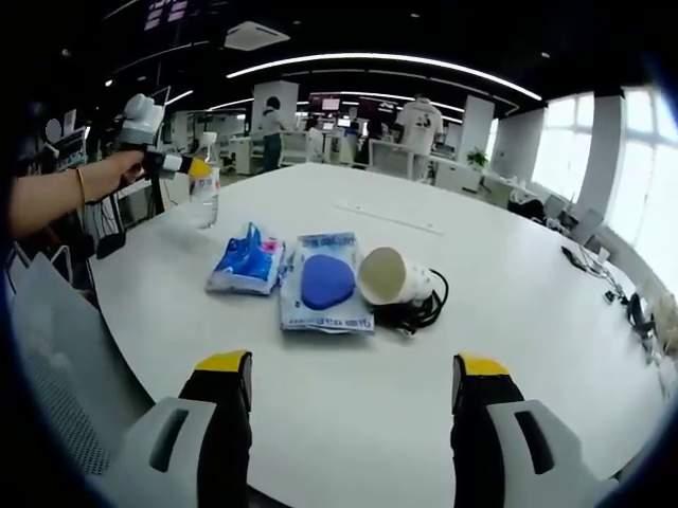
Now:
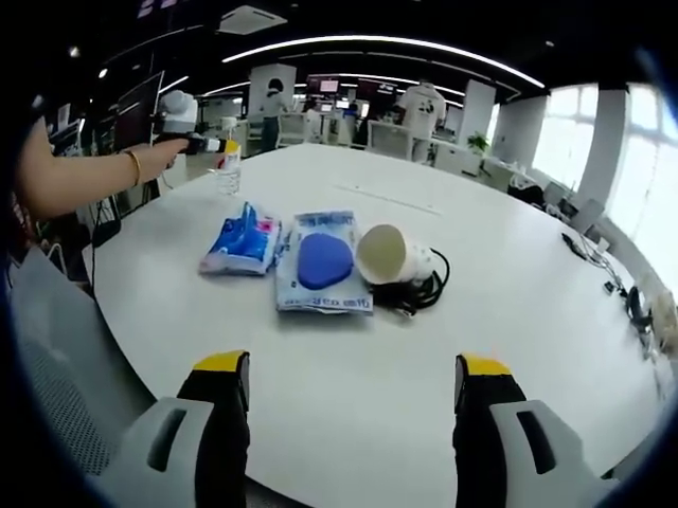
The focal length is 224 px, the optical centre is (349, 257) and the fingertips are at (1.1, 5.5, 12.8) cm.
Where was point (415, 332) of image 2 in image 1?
[416, 351]
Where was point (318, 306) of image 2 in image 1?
[321, 326]
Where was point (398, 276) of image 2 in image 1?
[398, 297]
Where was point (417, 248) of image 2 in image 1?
[416, 269]
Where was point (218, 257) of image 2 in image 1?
[224, 276]
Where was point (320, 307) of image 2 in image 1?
[323, 327]
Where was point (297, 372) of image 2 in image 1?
[300, 388]
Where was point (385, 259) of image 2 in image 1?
[385, 281]
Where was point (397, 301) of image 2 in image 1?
[398, 320]
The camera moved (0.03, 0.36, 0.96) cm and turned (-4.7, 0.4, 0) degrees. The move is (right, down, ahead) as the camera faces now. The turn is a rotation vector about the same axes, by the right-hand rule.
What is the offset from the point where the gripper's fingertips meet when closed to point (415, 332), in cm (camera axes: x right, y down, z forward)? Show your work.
Same point in image 1: (416, 351)
Lens distortion: small
Corrected for the turn = (416, 351) rotated by (4.7, -0.4, 0) degrees = (412, 330)
Parallax in x = 412 - 415 = -3 px, too small to triangulate
Depth ≈ 23.5 cm
Right of the camera ≈ 7.5 cm
Down from the camera ≈ 8.5 cm
Offset = (right, down, depth) - fingertips = (7.5, 8.5, 23.5) - (1.1, 5.5, 12.8) = (6.4, 3.0, 10.7) cm
Would the fingertips close on that exact spot? no
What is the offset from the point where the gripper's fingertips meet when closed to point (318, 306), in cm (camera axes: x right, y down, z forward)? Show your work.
Same point in image 1: (321, 326)
Lens distortion: small
Corrected for the turn = (321, 326) rotated by (4.7, -0.4, 0) degrees = (320, 306)
Parallax in x = 320 - 318 = 2 px, too small to triangulate
Depth ≈ 22.1 cm
Right of the camera = (x - centre x) * depth / focal length = (318 - 349) * 22.1 / 224 = -3.1 cm
Down from the camera = (y - centre y) * depth / focal length = (306 - 257) * 22.1 / 224 = 4.8 cm
Offset = (right, down, depth) - fingertips = (-3.1, 4.8, 22.1) - (1.1, 5.5, 12.8) = (-4.2, -0.7, 9.3) cm
Would the fingertips close on that exact spot? no
